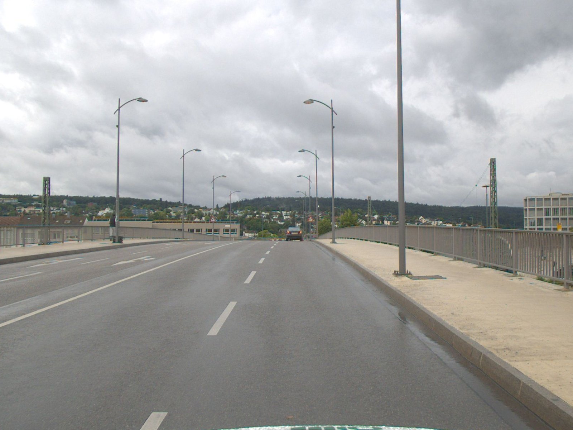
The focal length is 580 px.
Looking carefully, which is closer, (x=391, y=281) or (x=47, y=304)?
(x=47, y=304)

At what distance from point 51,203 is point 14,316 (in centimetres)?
4499

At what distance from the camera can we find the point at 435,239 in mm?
20279

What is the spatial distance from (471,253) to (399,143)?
14.3ft

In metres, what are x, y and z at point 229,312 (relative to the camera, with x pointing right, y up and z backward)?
(-0.77, -1.26, -7.91)

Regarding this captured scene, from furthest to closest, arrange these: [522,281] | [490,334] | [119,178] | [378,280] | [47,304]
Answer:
1. [119,178]
2. [378,280]
3. [522,281]
4. [47,304]
5. [490,334]

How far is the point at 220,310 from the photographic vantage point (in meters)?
8.01

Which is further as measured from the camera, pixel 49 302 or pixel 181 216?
pixel 181 216

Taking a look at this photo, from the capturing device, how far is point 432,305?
807 cm

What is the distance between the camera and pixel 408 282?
10765 mm

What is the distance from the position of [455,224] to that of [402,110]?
5.26 meters

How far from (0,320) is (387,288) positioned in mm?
6697

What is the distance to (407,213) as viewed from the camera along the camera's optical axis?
13.8 m

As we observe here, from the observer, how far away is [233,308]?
8.14m

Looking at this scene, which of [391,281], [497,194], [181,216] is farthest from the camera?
[181,216]

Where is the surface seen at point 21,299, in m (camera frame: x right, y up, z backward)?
(-4.14, -1.26, -9.20)

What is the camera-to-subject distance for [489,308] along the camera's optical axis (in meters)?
7.11

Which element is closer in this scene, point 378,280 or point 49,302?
point 49,302

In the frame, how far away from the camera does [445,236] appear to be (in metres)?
19.0

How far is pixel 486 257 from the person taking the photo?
582 inches

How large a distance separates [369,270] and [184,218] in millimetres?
45028

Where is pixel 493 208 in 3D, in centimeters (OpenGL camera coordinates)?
(1765, 51, -4878)

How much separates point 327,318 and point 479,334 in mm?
2045
